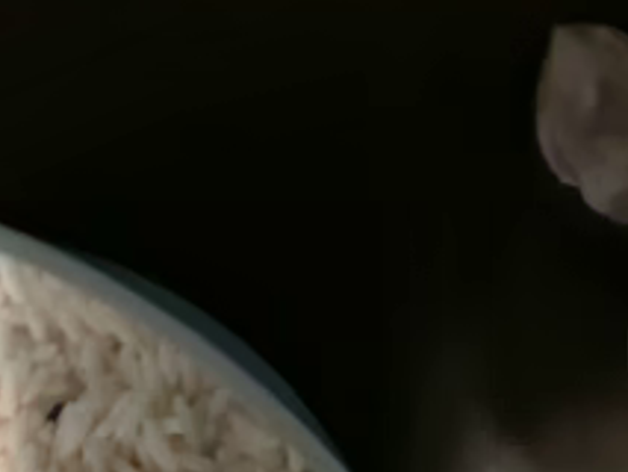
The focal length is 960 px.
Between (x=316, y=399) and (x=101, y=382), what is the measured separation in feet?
0.087

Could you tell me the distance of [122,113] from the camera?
11.3 cm

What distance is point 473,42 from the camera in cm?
10.9

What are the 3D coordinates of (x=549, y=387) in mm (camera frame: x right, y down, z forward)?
(29, 18, 114)

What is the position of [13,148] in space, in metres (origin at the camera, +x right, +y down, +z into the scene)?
(-0.035, -0.010, 0.115)

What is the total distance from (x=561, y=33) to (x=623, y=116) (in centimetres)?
1.1

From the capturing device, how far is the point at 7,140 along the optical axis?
0.115 m

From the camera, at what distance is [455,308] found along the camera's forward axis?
11.3cm

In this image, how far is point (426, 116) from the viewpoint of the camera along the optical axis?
0.363 feet

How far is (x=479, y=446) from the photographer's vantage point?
0.116 m

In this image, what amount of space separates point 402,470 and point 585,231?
37 mm

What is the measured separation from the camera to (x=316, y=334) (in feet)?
0.378

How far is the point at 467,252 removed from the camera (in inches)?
4.43

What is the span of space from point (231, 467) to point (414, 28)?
0.052 metres

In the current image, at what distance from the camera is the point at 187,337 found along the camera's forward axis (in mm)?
98

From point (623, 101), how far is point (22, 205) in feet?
0.230

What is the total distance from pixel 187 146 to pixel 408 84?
0.086 feet

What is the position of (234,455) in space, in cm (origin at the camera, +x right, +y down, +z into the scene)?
(-0.8, 2.4, 10.1)
